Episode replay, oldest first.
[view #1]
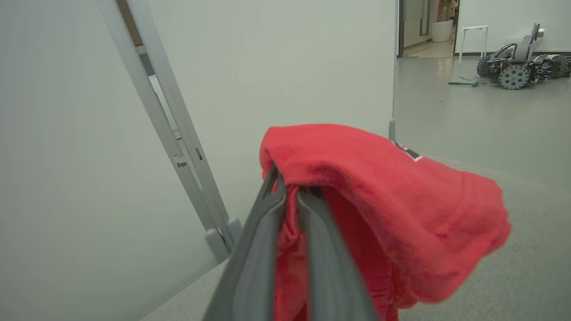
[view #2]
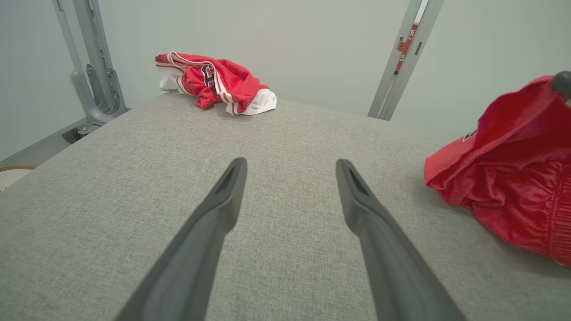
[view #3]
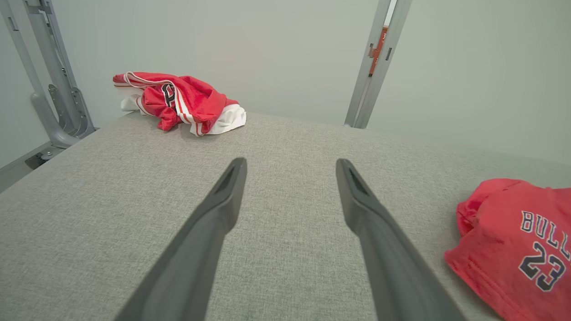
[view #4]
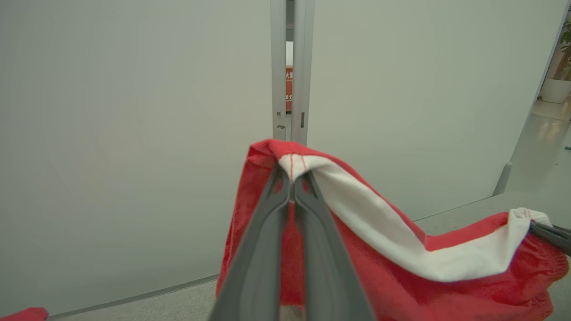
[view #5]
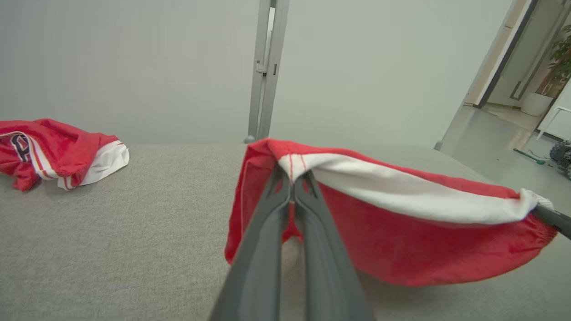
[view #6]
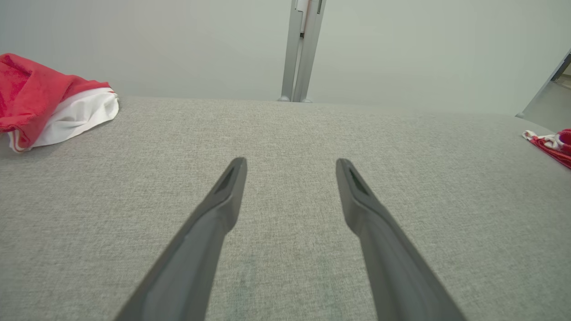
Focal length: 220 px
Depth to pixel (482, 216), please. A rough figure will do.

8 in

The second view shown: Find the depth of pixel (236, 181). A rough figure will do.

4 in

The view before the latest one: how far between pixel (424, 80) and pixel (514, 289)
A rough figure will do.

33 in

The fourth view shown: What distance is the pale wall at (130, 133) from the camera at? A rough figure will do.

16 in

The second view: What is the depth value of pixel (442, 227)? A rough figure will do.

9 in

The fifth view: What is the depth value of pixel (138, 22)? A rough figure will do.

21 in

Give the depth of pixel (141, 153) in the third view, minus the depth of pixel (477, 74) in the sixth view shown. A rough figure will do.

-16 in

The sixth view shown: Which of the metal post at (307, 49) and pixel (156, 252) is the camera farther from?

The metal post at (307, 49)

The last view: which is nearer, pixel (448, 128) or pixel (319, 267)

Pixel (319, 267)

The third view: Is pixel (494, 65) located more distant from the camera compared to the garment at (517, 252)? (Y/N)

Y

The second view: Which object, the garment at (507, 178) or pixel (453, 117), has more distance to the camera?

Pixel (453, 117)

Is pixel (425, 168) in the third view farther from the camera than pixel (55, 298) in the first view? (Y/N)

N

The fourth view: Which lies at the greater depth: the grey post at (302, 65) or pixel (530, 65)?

Pixel (530, 65)

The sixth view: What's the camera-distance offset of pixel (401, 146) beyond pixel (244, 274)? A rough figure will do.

5 in

